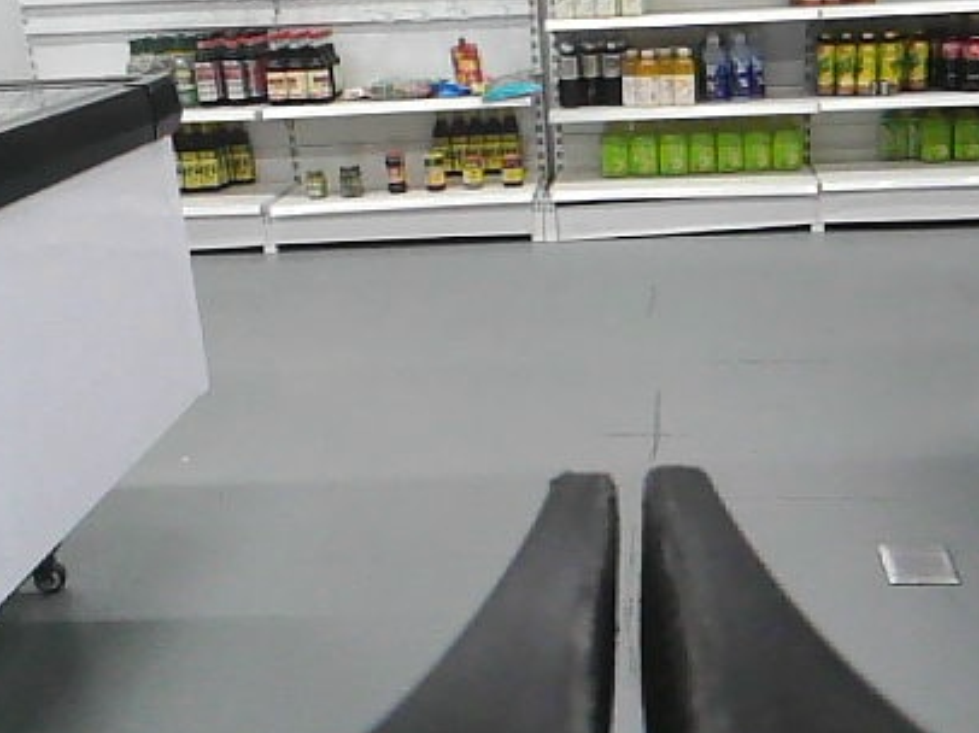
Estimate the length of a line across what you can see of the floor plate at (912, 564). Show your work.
Real span ≈ 11.5 cm
Edges: (881, 564), (953, 564)
Apparent span = 953 - 881 = 72 px
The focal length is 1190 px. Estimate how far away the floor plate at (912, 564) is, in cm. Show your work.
Distance from the camera = focal length · real span / apparent span = 1190 · 11.5 / 72 = 190.1 cm
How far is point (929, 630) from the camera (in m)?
1.75
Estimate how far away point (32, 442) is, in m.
1.42
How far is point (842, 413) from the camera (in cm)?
250.3
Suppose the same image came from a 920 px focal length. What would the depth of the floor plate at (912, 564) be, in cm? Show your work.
Distance from the camera = focal length · real span / apparent span = 920 · 11.5 / 72 = 146.9 cm
